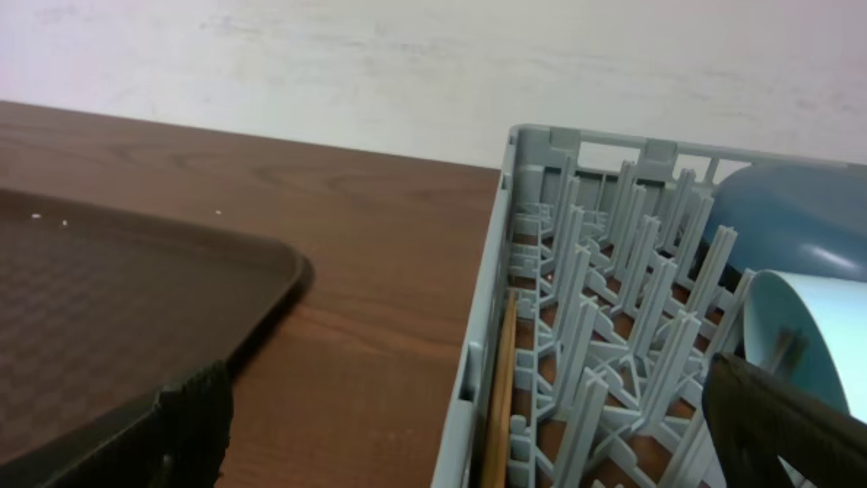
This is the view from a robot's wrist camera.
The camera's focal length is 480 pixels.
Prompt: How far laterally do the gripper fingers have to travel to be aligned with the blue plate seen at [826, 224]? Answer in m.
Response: right by 0.252

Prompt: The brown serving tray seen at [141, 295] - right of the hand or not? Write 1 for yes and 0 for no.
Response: 0

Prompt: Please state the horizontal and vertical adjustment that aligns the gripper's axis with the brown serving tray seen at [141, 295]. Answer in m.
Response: left by 0.246 / down by 0.127

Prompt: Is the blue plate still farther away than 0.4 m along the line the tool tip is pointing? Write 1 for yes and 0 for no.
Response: 0

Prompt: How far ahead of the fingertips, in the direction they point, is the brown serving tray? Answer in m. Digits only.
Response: 0.228

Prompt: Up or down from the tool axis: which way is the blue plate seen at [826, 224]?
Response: down

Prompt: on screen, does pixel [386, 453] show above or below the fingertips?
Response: below

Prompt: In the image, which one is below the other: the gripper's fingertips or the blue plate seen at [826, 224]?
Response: the gripper's fingertips

